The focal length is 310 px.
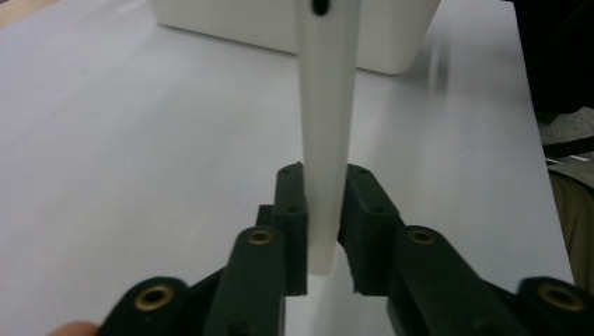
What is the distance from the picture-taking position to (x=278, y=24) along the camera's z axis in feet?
0.88

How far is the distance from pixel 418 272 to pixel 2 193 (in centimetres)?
24.0

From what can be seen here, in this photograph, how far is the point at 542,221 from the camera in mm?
193

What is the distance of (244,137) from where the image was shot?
227 mm

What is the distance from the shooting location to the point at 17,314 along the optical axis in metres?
0.14

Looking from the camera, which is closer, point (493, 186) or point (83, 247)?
point (83, 247)

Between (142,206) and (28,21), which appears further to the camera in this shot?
(28,21)

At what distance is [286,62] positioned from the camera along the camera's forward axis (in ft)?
0.96

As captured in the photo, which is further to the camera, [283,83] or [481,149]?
[283,83]

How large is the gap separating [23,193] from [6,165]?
0.03 meters

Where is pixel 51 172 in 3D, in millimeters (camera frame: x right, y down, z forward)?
(-161, 3, 197)

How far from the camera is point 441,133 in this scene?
24.1cm

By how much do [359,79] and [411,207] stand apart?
13.9 centimetres

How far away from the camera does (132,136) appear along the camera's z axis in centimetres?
22.2

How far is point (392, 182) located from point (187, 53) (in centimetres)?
22.6

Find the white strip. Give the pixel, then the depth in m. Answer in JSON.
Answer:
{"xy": [325, 140], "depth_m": 0.071}

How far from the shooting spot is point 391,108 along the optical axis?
10.13 inches

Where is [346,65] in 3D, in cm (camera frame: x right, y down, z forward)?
(1.0, -2.0, 6.0)
